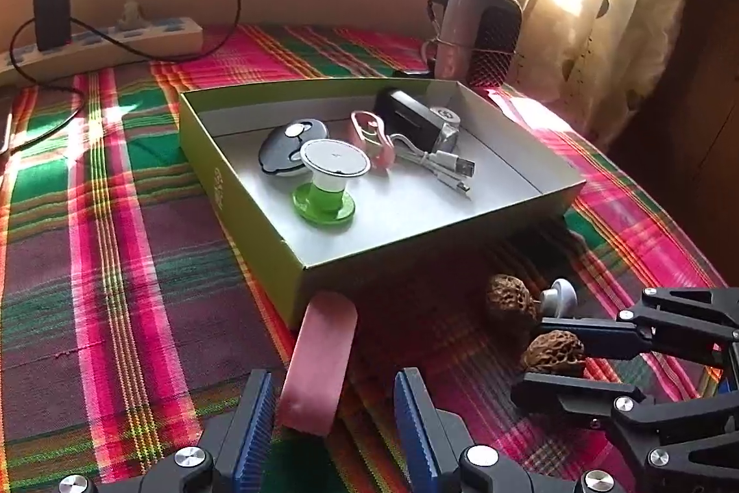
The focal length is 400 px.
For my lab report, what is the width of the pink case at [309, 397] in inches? around 0.7 inches
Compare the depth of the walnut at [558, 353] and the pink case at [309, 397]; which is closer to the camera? the pink case
